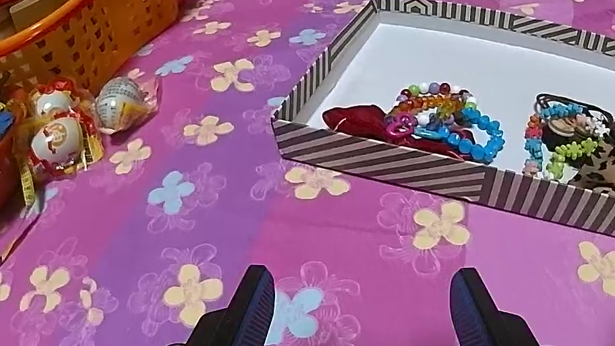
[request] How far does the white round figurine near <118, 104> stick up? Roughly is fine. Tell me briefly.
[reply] Its top is 42 mm up.
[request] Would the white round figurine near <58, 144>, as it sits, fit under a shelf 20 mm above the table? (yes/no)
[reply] No
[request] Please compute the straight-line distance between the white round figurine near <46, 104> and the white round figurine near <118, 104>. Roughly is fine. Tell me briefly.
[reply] About 83 mm, straight-line.
